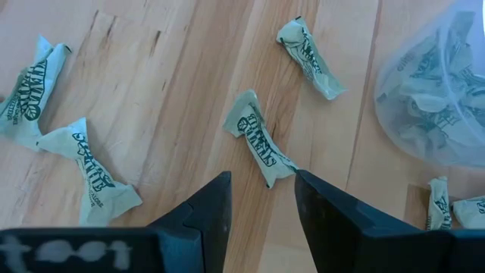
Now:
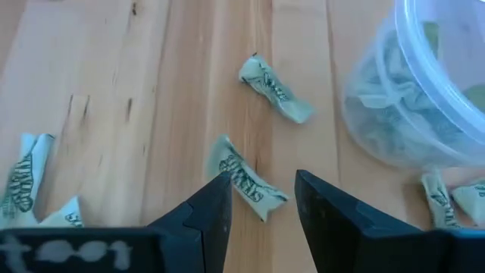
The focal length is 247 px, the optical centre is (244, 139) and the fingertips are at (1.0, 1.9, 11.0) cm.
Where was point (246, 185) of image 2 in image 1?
[261, 147]
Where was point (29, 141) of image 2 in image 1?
[46, 47]
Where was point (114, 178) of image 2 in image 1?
[127, 109]
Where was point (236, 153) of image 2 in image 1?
[258, 113]
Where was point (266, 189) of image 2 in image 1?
[279, 156]
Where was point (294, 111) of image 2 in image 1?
[326, 86]
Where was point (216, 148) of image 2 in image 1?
[239, 103]
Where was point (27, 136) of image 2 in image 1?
[44, 42]
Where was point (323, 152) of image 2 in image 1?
[344, 134]
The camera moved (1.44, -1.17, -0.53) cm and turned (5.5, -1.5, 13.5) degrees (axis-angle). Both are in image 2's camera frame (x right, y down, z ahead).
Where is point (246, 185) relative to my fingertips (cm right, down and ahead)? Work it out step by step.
Same point in image 1: (261, 147)
Lens distortion: small
Without the rotation = (261, 147) rotated by (-5.5, 1.5, -13.5) degrees = (272, 166)
Disparity in x = 272 − 246 = 26 px
Pixels from centre = 272 − 244 = 28 px
Depth = (focal length × move right − pixels from centre × move ahead) / disparity = (247 × 1.44 − 28 × (-0.53)) / 26 = (355.68 − (-14.84)) / 26 = 370.52 / 26 = 14.3 cm
Right of the camera = (x − centre x) × depth / focal length = (246 − 244) × 14.3 / 247 = 0.1 cm
Down from the camera = (y − centre y) × depth / focal length = (185 − 139) × 14.3 / 247 = 2.7 cm
From the fingertips = (right, down, depth) − fingertips = (0.1, 2.7, 14.3) − (1.0, 1.9, 11.0) = (-0.9, 0.8, 3.3) cm
Is that point where the fingertips would close? no
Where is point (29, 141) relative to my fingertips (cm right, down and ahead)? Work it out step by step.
Same point in image 1: (46, 47)
Lens distortion: small
Without the rotation = (46, 47) rotated by (-5.5, 1.5, -13.5) degrees = (48, 120)
Disparity in y = 120 − 141 = -21 px
Pixels from centre = 120 − 139 = -19 px
Depth = (focal length × move down − pixels from centre × move ahead) / disparity = (247 × (-1.17) − (-19) × (-0.53)) / (-21) = (-288.99 − 10.07) / (-21) = -299.06 / (-21) = 14.2 cm
Right of the camera = (x − centre x) × depth / focal length = (29 − 244) × 14.2 / 247 = -12.4 cm
Down from the camera = (y − centre y) × depth / focal length = (141 − 139) × 14.2 / 247 = 0.1 cm
From the fingertips = (right, down, depth) − fingertips = (-12.4, 0.1, 14.2) − (1.0, 1.9, 11.0) = (-13.4, -1.8, 3.2) cm
Is that point where the fingertips would close? no
